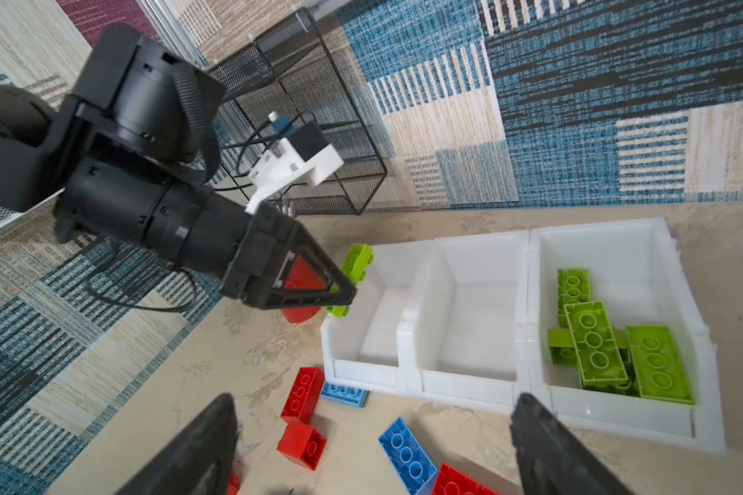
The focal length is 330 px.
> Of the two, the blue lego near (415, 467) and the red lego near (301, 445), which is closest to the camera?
The blue lego is the nearer one.
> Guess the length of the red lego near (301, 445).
It's 4.9 cm long.
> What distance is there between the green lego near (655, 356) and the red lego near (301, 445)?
That's roughly 35.2 cm.
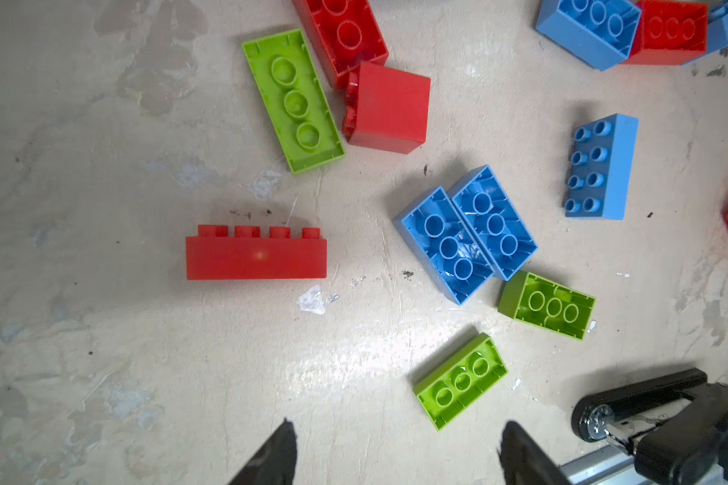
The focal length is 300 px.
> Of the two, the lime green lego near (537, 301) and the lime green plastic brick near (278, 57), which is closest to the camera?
The lime green plastic brick is the nearer one.
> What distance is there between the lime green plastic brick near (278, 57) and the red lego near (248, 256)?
That's roughly 10.0 cm.
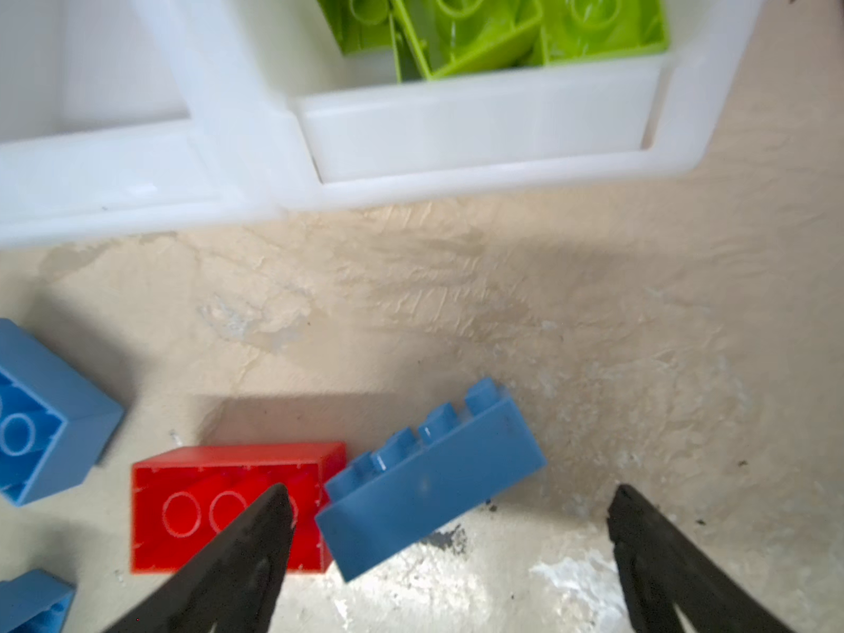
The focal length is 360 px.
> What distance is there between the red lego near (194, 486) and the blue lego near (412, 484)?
That's roughly 7.4 cm.
